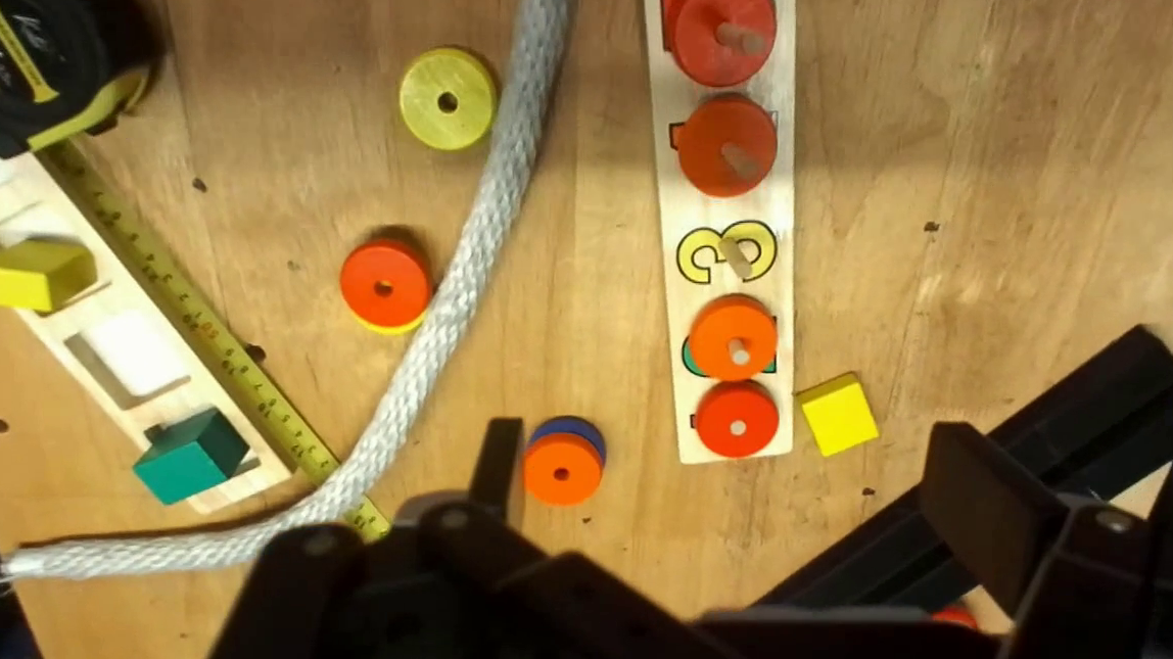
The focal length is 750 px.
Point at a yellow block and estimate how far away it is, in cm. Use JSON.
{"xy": [835, 407], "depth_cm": 34.5}
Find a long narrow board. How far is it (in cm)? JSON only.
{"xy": [753, 218], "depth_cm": 30.2}
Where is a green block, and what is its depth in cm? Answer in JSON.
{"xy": [190, 461], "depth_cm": 32.5}
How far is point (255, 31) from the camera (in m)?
0.28
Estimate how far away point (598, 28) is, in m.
0.28
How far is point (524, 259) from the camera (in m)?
0.32
